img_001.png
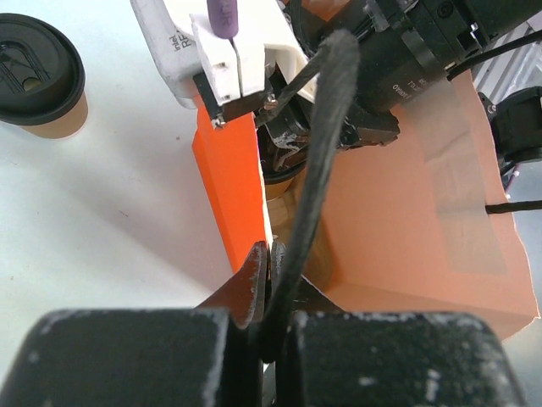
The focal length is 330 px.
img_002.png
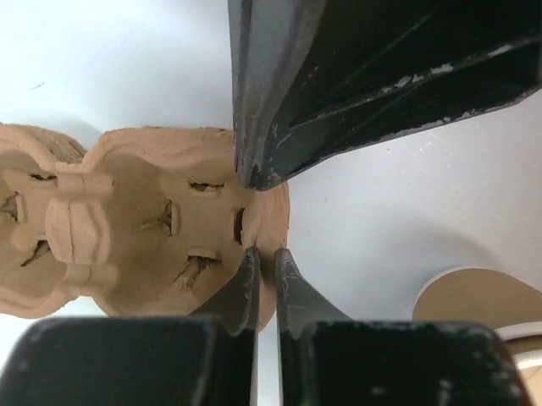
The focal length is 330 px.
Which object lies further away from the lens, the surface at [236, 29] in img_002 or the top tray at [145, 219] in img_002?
the top tray at [145, 219] in img_002
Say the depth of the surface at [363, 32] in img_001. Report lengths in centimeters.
15.2 centimetres
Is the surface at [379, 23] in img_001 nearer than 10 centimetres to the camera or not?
no
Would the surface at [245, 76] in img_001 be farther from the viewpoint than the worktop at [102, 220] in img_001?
no
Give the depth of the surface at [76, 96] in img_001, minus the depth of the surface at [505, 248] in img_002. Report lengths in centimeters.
9.9 centimetres
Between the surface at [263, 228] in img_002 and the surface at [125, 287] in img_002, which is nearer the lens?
the surface at [263, 228] in img_002
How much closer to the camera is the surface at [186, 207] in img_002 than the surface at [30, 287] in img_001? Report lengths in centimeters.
12.8 centimetres
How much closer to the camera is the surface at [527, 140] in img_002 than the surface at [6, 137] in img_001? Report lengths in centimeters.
16.3 centimetres
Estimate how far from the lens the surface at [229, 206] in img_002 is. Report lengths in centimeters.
18.7 centimetres
